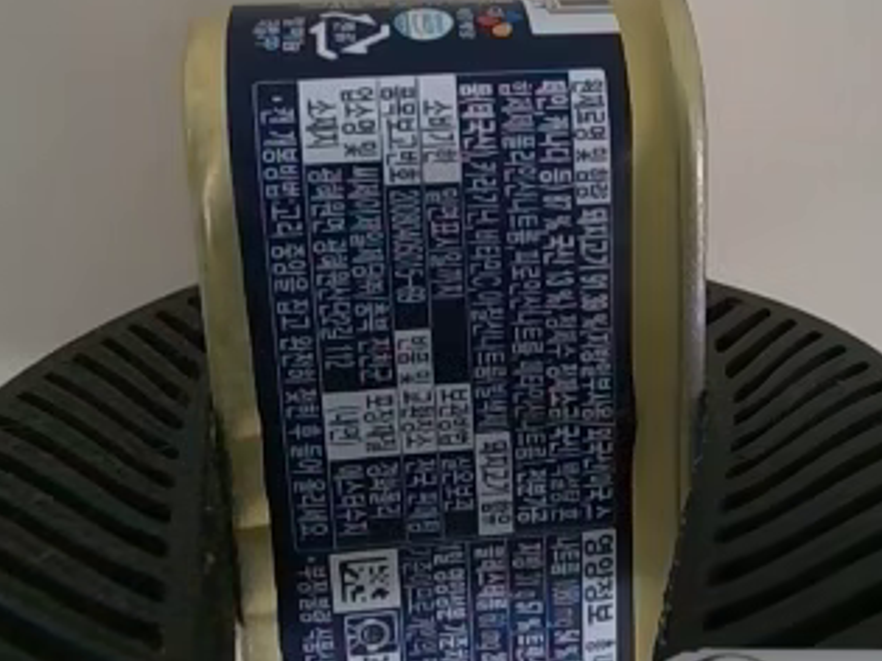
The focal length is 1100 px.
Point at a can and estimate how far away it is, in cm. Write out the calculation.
Position in the image: (449, 189)
Opposite edges: (216, 409), (702, 365)
Size in the image = sqrt((702 - 216)^2 + (409 - 365)^2) = 488 px
True size: about 4.5 cm
Depth = focal length * true size / size in the image = 1100 * 4.5 / 488 = 10.1 cm
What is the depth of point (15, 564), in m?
0.080
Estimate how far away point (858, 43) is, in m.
0.200
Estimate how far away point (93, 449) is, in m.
0.093
